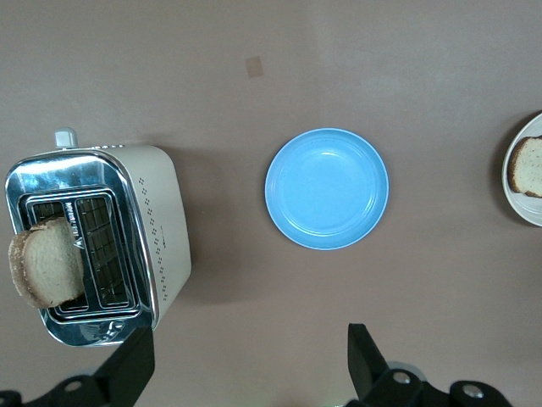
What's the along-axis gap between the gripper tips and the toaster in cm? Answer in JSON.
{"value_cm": 21.5}
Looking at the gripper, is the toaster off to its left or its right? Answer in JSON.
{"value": "left"}
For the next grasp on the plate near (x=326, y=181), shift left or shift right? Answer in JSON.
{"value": "right"}
